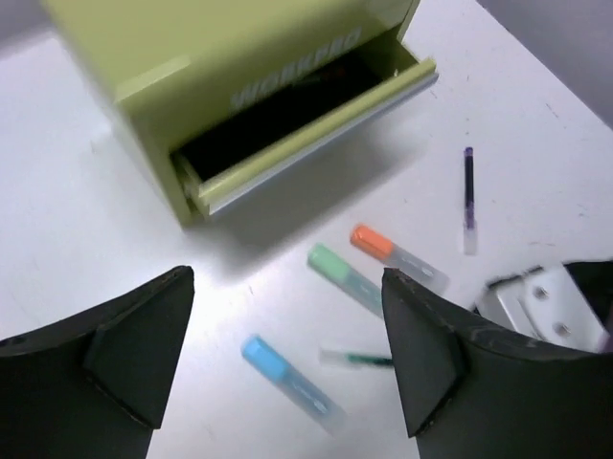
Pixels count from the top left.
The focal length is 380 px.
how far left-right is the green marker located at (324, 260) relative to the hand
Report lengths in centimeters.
right 3.0cm
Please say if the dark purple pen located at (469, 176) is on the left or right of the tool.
right
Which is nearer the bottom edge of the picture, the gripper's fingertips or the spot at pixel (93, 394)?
the spot at pixel (93, 394)
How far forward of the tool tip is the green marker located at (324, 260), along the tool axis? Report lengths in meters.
0.146m
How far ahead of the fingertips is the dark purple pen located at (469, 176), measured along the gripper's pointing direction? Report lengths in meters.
0.267m
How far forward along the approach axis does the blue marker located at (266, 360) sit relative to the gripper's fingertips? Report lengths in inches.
2.0in
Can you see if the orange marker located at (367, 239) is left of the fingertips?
nope
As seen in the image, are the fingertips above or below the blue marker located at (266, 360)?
above
